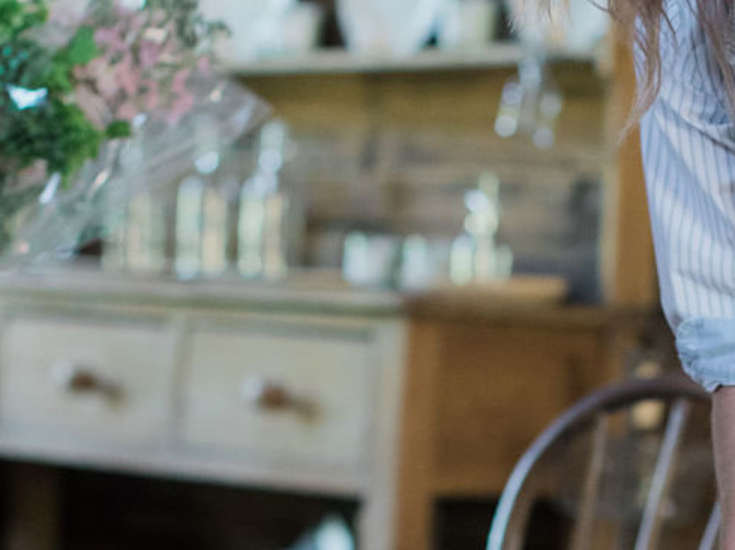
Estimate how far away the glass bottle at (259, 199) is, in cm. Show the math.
Endpoints: (269, 119), (268, 280)
Physical span ~ 28.1 cm
Apparent span = sqrt((269 - 268)**2 + (280 - 119)**2) = 161 px
Focal length ~ 2380 px
Depth = focal length * physical span / apparent span = 2380 * 28.1 / 161 = 415.4 cm
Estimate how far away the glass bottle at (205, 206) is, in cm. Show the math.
Endpoints: (205, 152), (201, 277)
Physical span ~ 22.0 cm
Apparent span = sqrt((205 - 201)**2 + (277 - 152)**2) = 125 px
Depth = focal length * physical span / apparent span = 2380 * 22.0 / 125 = 418.9 cm
